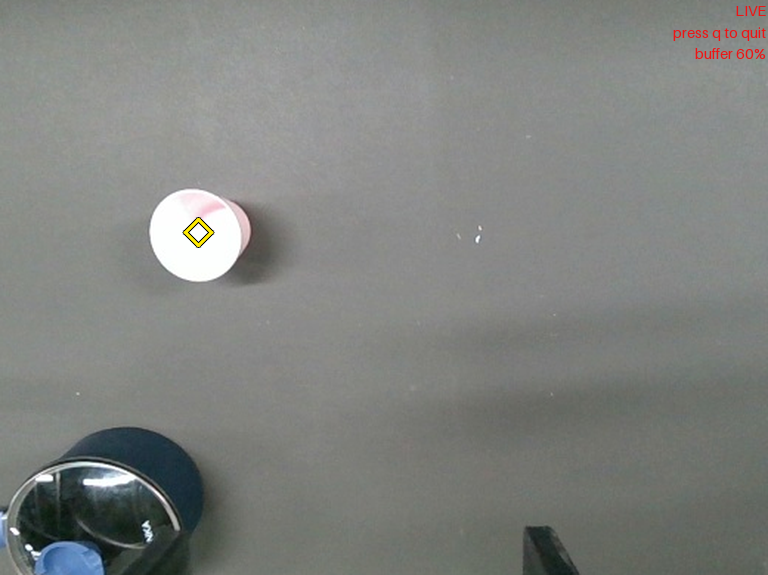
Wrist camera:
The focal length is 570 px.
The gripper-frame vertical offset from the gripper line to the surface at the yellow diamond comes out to 5 inches up.
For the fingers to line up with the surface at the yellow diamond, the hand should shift 6 inches to the left.
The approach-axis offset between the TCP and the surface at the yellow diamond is 14 inches.
